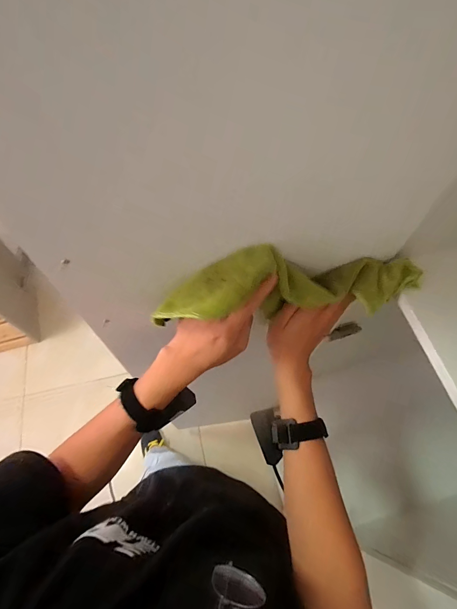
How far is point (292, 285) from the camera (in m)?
0.319
